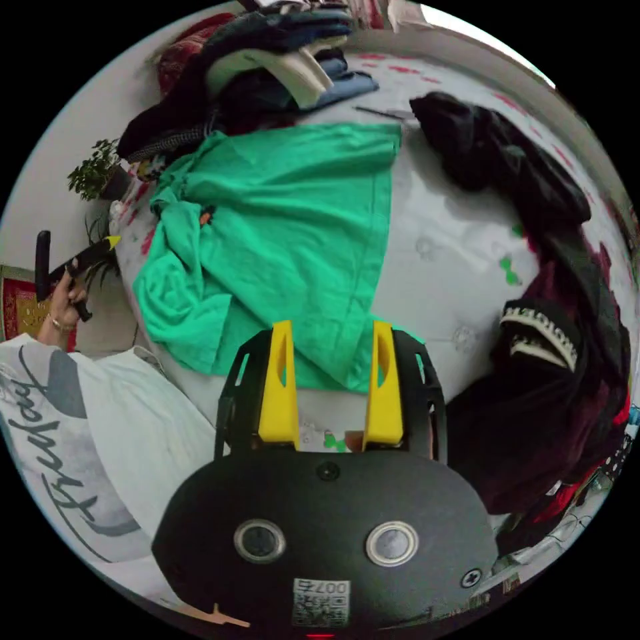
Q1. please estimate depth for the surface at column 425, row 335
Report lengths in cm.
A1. 15.5

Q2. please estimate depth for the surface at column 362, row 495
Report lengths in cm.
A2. 3.8

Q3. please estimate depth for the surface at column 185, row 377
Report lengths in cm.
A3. 21.2

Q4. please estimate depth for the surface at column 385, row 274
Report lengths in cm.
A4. 17.3

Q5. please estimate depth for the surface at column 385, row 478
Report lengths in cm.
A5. 4.1

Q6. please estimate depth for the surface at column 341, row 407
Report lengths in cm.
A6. 17.1

